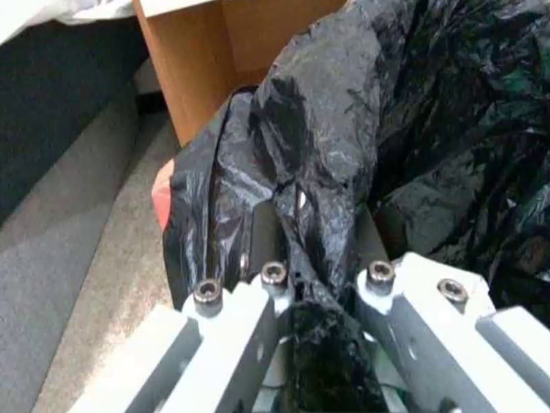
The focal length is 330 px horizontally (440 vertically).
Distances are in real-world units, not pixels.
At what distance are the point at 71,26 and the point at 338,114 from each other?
510 mm

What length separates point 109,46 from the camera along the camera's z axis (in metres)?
0.56

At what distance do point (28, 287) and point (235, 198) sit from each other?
0.47m

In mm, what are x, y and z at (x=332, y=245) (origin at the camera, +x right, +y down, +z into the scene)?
(17, 9, 99)

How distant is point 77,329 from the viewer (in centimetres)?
52.9

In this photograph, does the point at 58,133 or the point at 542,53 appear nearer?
the point at 542,53

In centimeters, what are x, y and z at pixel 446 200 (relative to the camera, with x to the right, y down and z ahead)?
(10.5, -0.3, 20.4)

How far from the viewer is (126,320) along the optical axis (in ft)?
1.72

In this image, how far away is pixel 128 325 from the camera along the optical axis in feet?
1.69

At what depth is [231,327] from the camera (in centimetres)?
7.9

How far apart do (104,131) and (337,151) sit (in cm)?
73.1

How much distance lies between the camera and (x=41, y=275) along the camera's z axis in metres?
0.48

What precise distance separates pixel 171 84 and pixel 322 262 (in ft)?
1.76

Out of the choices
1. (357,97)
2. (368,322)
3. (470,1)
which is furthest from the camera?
(470,1)

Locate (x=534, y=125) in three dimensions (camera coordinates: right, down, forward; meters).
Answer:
(0.145, -0.034, 0.182)

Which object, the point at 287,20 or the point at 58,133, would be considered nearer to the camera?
the point at 58,133

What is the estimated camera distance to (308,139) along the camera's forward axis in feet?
0.37

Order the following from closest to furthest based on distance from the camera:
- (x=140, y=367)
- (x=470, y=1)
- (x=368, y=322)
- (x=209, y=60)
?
(x=140, y=367) < (x=368, y=322) < (x=470, y=1) < (x=209, y=60)

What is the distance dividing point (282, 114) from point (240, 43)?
75.1cm

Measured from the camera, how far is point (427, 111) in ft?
0.61

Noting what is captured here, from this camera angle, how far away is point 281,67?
0.13m

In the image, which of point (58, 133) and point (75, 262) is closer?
point (58, 133)

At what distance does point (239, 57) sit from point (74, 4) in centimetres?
43.9
